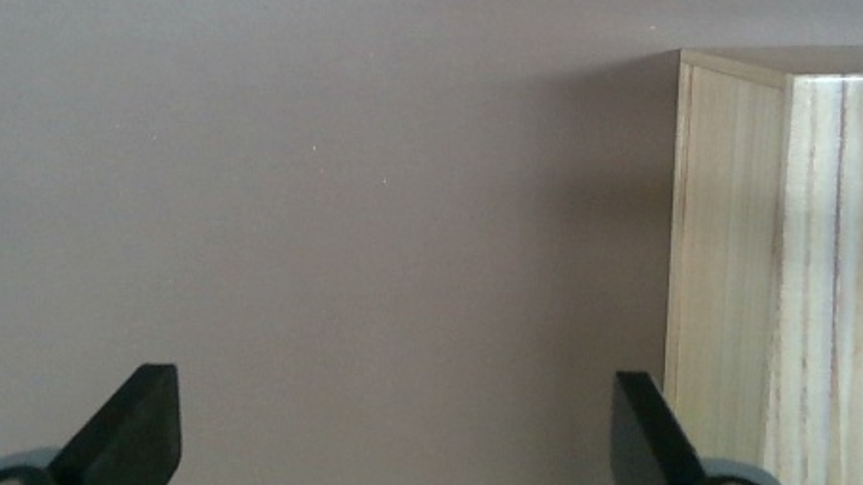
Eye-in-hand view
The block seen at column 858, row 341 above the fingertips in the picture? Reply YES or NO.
YES
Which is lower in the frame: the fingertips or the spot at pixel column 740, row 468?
the spot at pixel column 740, row 468
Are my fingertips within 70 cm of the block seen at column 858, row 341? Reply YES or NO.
YES
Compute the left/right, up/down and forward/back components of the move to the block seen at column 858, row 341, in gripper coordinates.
right 25.5 cm, down 8.2 cm, forward 26.1 cm
